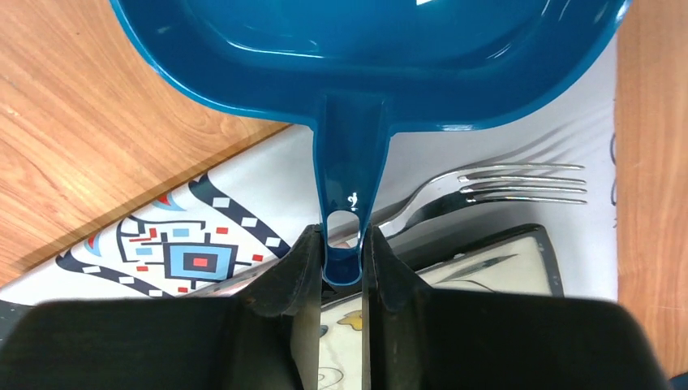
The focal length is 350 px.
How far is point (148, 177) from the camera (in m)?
0.144
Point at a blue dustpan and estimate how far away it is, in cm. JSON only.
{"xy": [366, 69], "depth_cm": 11.8}
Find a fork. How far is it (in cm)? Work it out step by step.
Location: (457, 190)
Edges: (400, 208), (567, 178)
Apparent span = √((567 - 400)² + (208 - 178)²) = 170 px
Real span ≈ 7.5 cm
Depth = focal length × real span / apparent span = 350 × 7.5 / 170 = 15.4 cm
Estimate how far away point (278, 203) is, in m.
0.152
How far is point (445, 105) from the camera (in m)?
0.111
